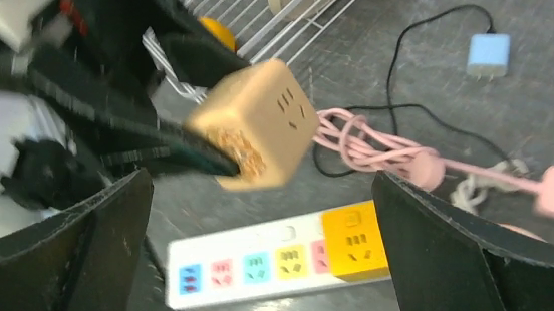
Suppose a laser rangefinder on the camera measures both. Which reflection returns later, the beige cube plug or the white power strip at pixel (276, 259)?
Answer:
The white power strip
If the gripper always grabs whichever remaining object is closest to the camera, would it grab the white power strip earlier than the beige cube plug?
Answer:
No
